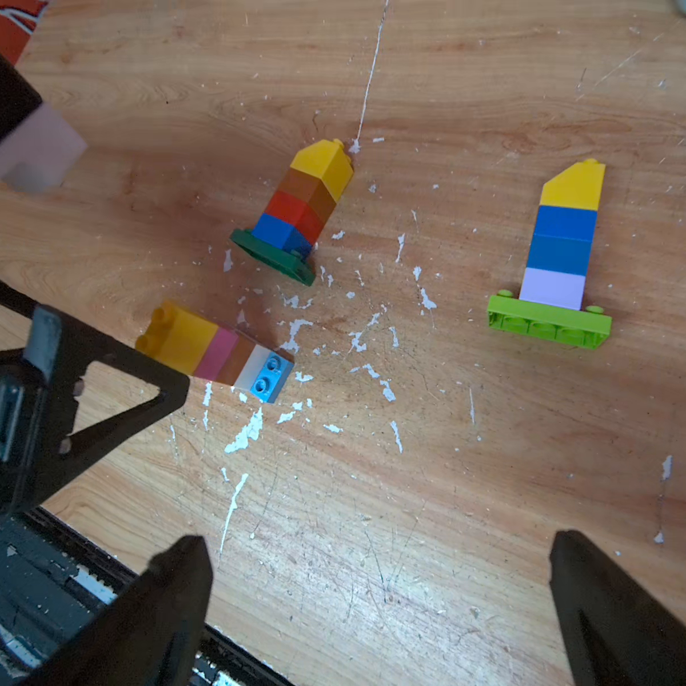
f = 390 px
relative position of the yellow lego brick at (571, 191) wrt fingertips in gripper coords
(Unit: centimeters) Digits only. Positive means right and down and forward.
[+11.3, -5.6, +17.9]
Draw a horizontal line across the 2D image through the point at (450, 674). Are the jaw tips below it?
no
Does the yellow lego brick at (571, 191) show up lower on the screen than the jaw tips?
no
